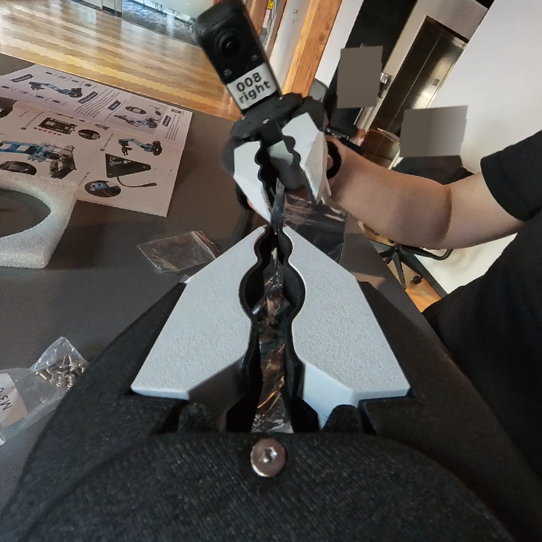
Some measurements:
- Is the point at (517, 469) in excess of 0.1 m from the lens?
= Yes
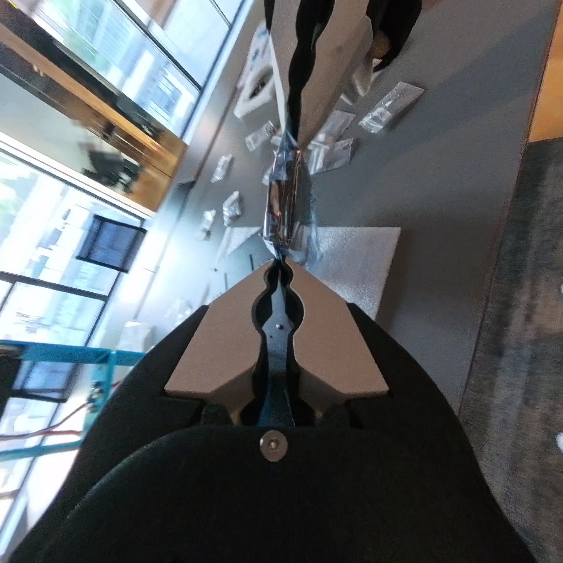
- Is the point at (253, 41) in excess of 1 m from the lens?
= No
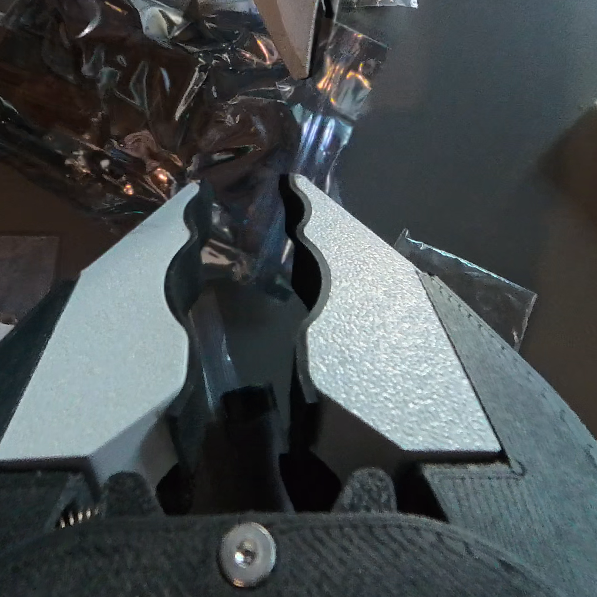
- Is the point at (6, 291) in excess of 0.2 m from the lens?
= No
